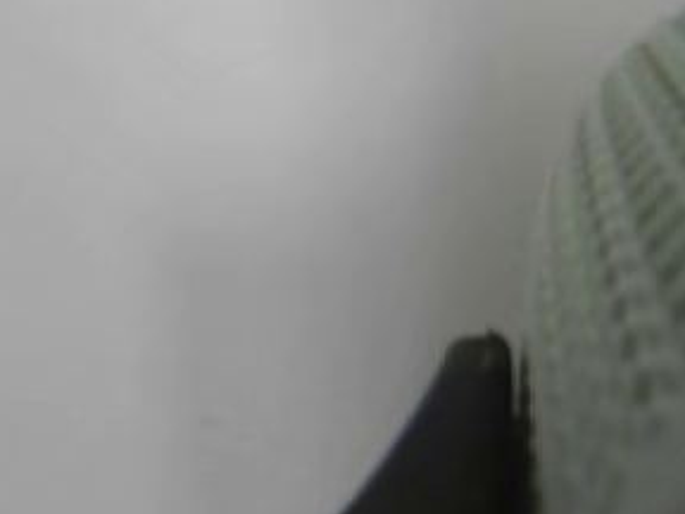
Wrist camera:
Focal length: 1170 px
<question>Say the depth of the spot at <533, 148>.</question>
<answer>23.4 centimeters</answer>
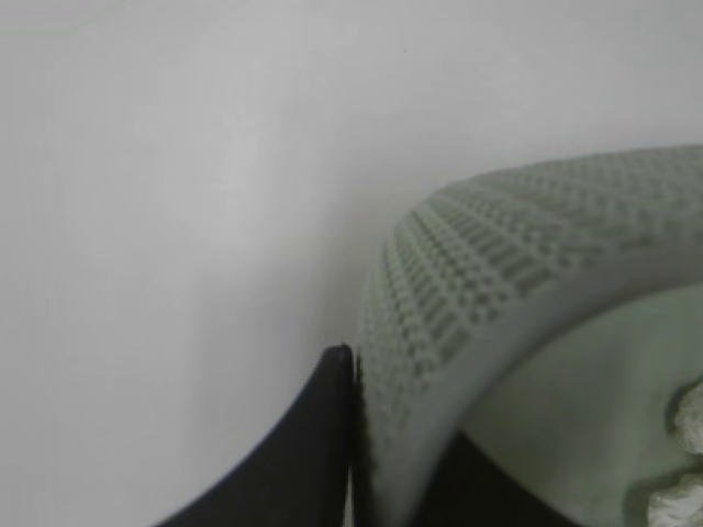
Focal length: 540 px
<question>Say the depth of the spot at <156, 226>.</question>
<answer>22.5 centimeters</answer>
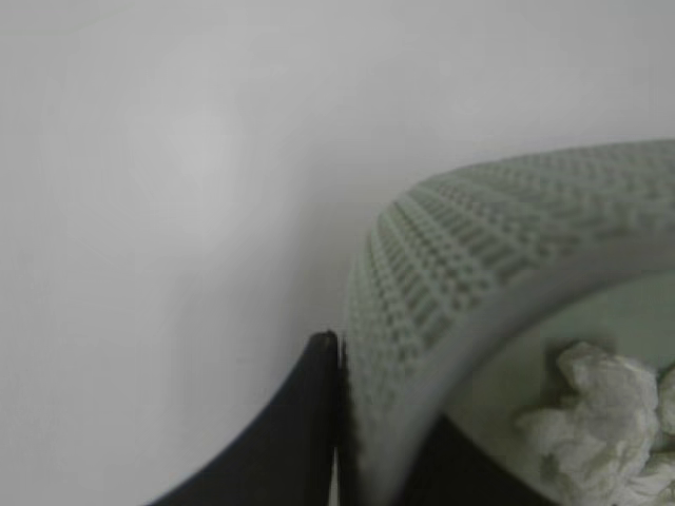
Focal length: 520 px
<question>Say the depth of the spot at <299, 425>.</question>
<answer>8.0 centimeters</answer>
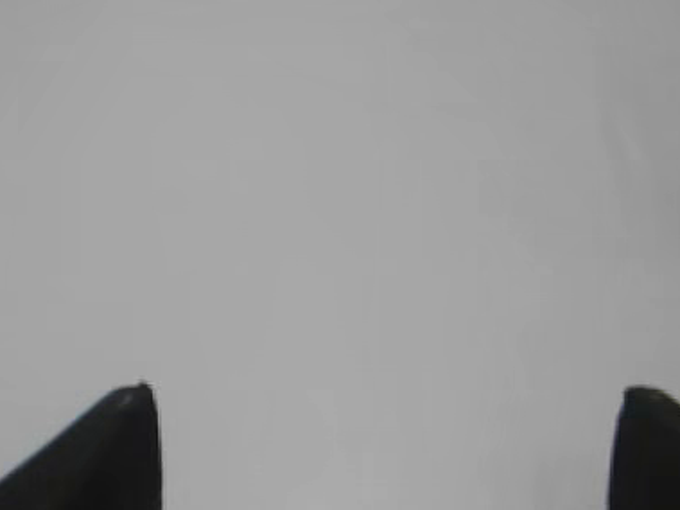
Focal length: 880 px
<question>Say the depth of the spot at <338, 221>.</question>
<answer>43.7 centimeters</answer>
